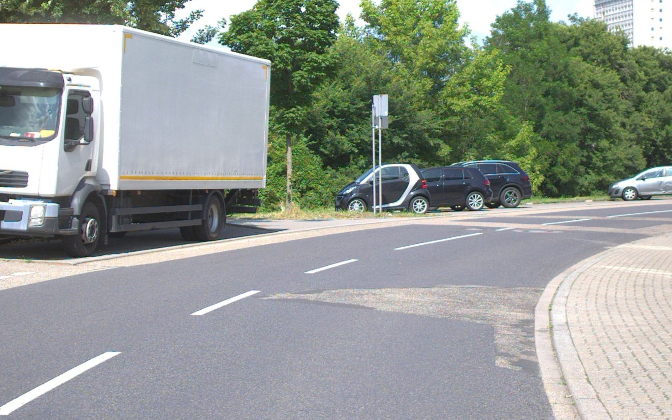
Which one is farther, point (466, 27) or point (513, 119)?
point (513, 119)

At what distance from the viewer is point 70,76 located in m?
22.1

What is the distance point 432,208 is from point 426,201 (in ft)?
0.87

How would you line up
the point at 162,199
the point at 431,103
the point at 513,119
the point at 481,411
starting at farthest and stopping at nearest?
the point at 513,119
the point at 431,103
the point at 162,199
the point at 481,411

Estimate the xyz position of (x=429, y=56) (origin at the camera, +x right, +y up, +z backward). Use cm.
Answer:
(403, 657, -6447)

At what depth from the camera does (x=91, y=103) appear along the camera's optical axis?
23209mm

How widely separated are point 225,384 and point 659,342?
494cm

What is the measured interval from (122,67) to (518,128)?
2137 inches

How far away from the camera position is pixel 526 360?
488 inches

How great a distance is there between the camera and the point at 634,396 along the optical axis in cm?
1049

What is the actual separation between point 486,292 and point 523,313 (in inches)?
87.1

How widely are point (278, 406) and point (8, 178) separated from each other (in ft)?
43.2

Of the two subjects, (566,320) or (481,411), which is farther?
(566,320)

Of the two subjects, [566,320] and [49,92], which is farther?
[49,92]

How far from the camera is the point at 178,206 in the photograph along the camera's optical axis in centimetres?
2736

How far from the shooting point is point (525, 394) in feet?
34.5

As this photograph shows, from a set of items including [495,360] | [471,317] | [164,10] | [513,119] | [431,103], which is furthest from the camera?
[513,119]

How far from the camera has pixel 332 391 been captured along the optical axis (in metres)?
10.3

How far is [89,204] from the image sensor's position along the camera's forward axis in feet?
73.3

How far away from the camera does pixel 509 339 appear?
13.9 meters

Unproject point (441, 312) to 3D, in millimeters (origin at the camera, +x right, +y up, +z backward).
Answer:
(1126, -1089, -16153)

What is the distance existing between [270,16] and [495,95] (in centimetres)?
2774

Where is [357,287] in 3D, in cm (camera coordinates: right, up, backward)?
(27, -96, -1887)
